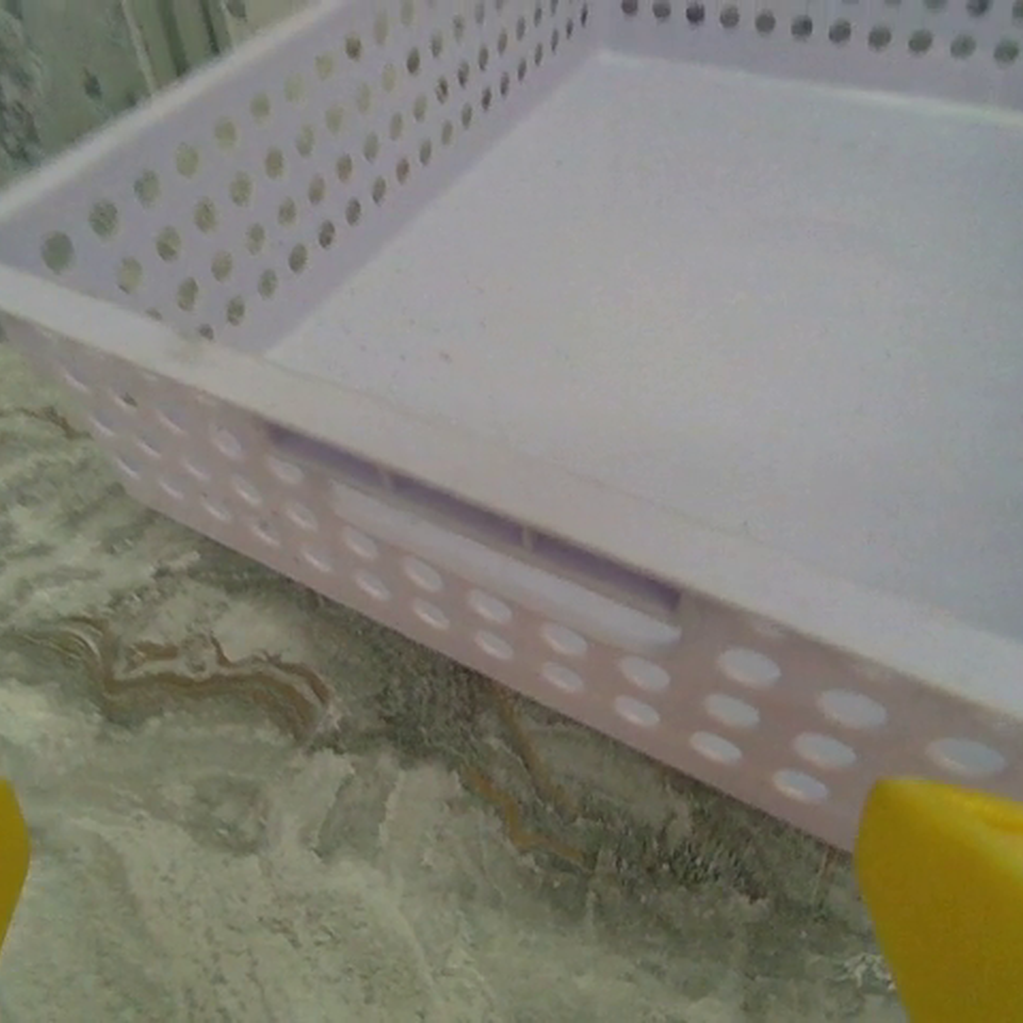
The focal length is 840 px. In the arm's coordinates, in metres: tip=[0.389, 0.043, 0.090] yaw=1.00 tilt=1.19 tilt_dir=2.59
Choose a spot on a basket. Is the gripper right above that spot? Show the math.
Basket: pixel (631, 346)
Spot straight below the gripper: (464, 991)
Gap right in the image ≈ 0.054 m
Gap up in the image ≈ 0.169 m
Image right, in the arm's axes = (cos(yaw), sin(yaw)) = (cos(1.00), sin(1.00)) = (0.540, 0.841)
Image up, in the arm's axes = (-sin(yaw), cos(yaw)) = (-0.841, 0.540)
Move = gap right × image right + gap up × image up = 0.054 × (0.540, 0.841) + 0.169 × (-0.841, 0.540) = (-0.113, 0.137) m
Target = tip + move = (0.389, 0.043) + (-0.113, 0.137) = (0.276, 0.180) m
Distance to move = √((-0.113)² + 0.137²) = 0.178 m
Lined up (within 0.02 m)? 0.178 ≥ 0.02, so no
